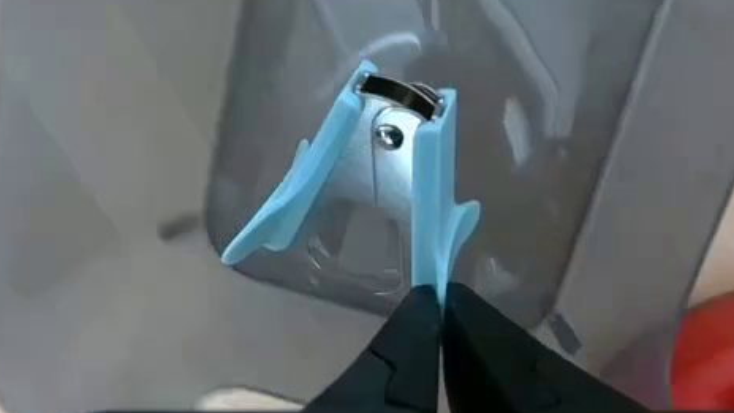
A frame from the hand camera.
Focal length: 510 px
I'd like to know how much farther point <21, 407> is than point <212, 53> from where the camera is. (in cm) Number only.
3.3

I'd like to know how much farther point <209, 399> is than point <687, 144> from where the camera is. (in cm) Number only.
3.8

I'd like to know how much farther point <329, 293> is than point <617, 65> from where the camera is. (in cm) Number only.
2.6

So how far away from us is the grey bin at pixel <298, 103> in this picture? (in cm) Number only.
16.6

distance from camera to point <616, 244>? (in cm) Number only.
15.9

